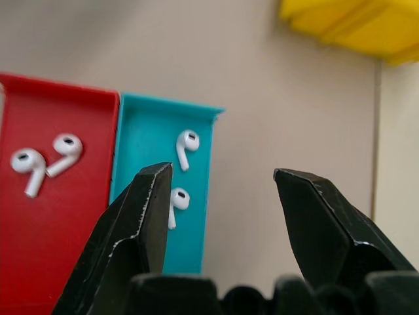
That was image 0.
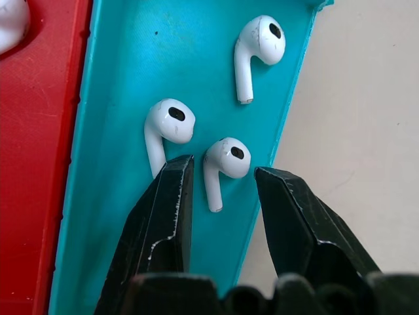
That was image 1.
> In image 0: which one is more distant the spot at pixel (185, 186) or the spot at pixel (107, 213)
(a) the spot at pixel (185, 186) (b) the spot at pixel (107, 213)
a
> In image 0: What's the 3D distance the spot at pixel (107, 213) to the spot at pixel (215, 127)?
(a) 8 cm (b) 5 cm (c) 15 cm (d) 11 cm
c
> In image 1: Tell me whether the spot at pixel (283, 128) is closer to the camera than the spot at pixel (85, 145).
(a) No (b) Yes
a
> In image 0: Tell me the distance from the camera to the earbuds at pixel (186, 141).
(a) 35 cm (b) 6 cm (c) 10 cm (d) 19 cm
d
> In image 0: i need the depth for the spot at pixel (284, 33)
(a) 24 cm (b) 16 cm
a
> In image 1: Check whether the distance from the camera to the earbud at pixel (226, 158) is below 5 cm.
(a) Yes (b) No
b
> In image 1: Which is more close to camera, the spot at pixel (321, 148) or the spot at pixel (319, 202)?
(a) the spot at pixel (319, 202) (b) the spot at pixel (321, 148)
a
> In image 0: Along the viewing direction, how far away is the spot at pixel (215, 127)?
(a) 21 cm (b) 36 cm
a
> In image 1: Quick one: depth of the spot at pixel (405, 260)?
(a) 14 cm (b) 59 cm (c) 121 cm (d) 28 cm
a
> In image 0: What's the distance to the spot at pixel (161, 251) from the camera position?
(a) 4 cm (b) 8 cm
b
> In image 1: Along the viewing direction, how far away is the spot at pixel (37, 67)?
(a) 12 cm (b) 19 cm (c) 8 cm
c
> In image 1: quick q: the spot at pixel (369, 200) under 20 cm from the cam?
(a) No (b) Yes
b
